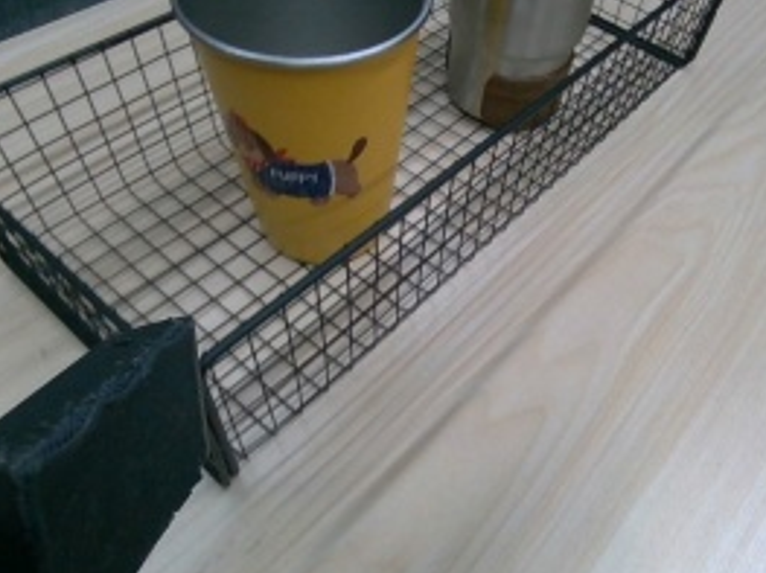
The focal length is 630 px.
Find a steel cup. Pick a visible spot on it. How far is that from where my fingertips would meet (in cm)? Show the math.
Where the fingertips would meet: pixel (494, 341), depth: about 11.4 cm
Steel cup: pixel (522, 21), depth: about 29.2 cm
Forward = object depth - fingertip depth = 29.2 - 11.4 = 17.8 cm
Right of the fingertips: about 2.9 cm
Down from the fingertips: about -13.6 cm
Total distance = sqrt(forward^2 + right^2 + down^2) = sqrt(17.8^2 + 2.9^2 + (-13.6)^2) = 22.6 cm
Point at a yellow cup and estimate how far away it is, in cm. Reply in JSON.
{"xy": [307, 100], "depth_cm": 19.9}
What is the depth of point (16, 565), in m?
0.06
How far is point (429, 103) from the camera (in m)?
0.36
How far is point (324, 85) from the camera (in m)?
0.19
